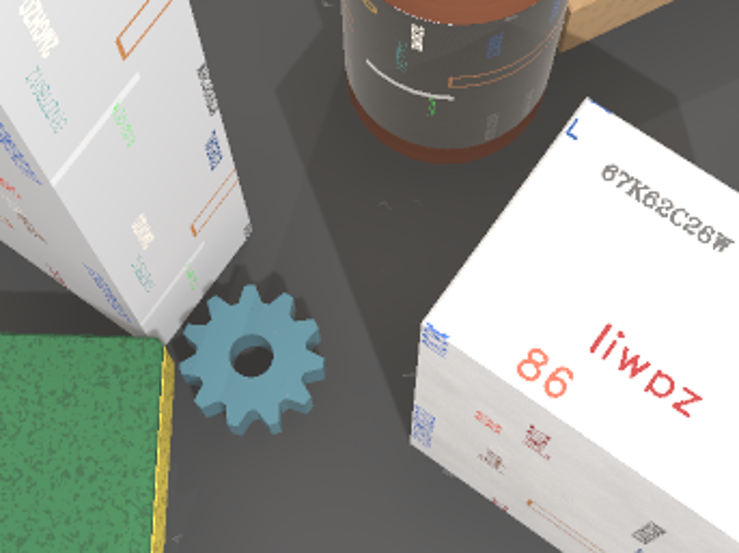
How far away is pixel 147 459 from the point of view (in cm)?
46.9

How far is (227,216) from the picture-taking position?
0.483 m

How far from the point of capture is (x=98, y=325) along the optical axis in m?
0.513

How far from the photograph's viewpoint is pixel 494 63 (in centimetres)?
44.8

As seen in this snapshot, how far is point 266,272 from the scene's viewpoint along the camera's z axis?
0.518m

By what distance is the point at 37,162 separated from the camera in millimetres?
328

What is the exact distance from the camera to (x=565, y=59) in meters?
0.536

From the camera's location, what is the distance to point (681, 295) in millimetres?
346

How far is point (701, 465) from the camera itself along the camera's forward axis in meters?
0.336
